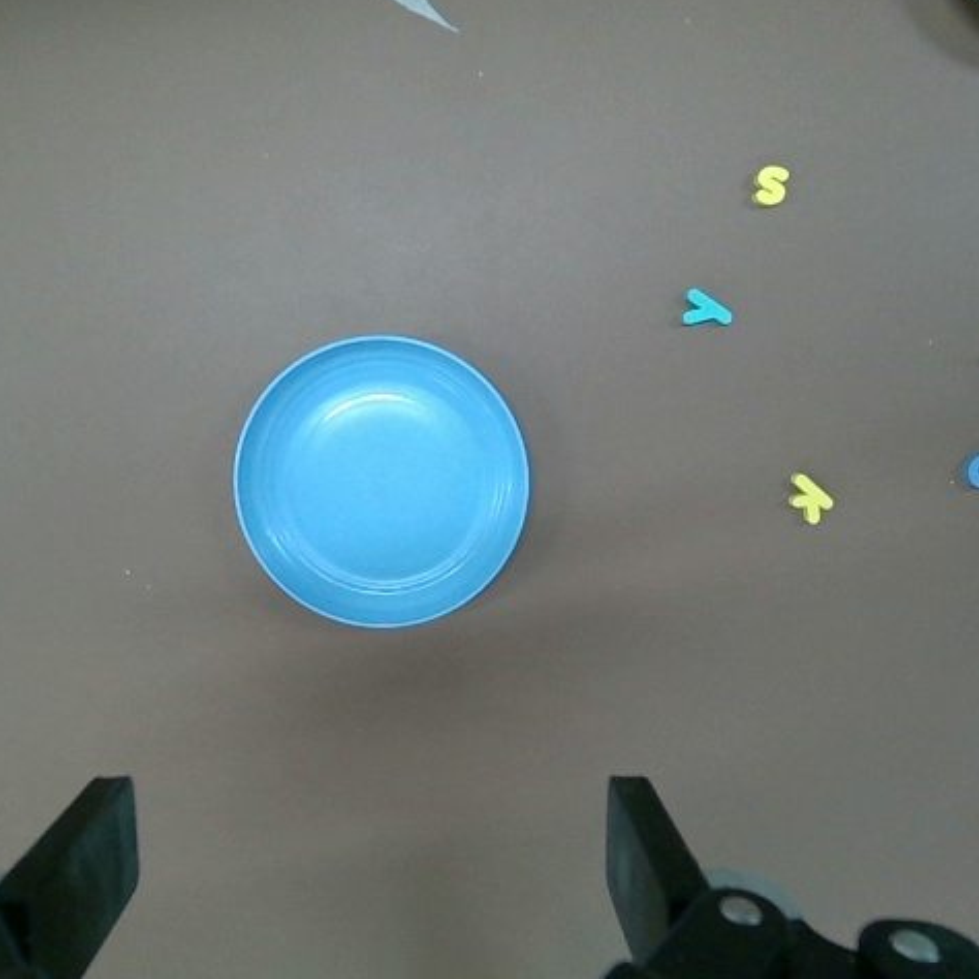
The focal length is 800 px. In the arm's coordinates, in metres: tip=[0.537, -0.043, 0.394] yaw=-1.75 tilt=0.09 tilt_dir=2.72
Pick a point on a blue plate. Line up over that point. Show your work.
Blue plate: pixel (383, 457)
Spot straight below the gripper: (421, 481)
Gap right in the picture ≈ -0.026 m
Gap up in the picture ≈ 0.017 m
Picture right, in the arm's axes = (cos(yaw), sin(yaw)) = (cos(-1.75), sin(-1.75)) = (-0.178, -0.984)
Picture up, in the arm's axes = (-sin(yaw), cos(yaw)) = (0.984, -0.178)
Move = gap right × picture right + gap up × picture up = -0.026 × (-0.178, -0.984) + 0.017 × (0.984, -0.178) = (0.021, 0.023) m
Target = tip + move = (0.537, -0.043) + (0.021, 0.023) = (0.558, -0.020) m
Distance to move = √(0.021² + 0.023²) = 0.031 m
Lined up before moving (within 0.02 m)? 0.031 ≥ 0.02, so no
